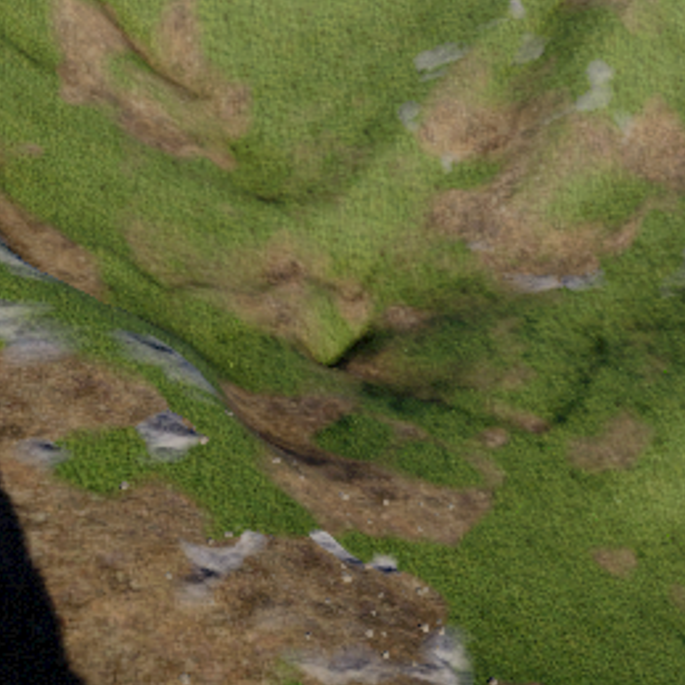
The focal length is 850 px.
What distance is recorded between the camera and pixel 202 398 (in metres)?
28.2

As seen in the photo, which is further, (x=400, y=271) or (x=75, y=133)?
(x=400, y=271)

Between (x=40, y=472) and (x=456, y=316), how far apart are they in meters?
23.8

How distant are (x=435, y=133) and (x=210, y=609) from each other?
3441 cm

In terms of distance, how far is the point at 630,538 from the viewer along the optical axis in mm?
31177

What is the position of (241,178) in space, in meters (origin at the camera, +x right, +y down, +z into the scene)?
(-4.85, -7.72, 46.60)

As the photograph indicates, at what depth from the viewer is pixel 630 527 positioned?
31.6m

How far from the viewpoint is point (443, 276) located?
4477 centimetres

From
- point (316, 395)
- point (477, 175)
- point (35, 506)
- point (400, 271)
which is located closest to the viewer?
point (35, 506)

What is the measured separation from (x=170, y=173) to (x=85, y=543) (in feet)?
82.8

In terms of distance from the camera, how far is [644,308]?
140 ft

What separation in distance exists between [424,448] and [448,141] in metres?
22.2

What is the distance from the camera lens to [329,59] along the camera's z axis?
51735 millimetres

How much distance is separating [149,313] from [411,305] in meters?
13.6

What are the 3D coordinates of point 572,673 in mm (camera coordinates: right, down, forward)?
(7209, 10313, 24488)

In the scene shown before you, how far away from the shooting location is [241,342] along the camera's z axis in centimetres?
3754

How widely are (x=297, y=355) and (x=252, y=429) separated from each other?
298 inches

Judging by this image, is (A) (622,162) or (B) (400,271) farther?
(A) (622,162)

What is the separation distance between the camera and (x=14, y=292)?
28931 mm

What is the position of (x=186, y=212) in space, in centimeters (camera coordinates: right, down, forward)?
(-695, -542, 4209)

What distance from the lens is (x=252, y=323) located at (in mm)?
38949

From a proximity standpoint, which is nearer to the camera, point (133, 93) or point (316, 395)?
point (316, 395)

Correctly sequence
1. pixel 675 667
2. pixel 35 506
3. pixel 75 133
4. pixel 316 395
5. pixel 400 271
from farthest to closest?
pixel 400 271
pixel 75 133
pixel 316 395
pixel 675 667
pixel 35 506
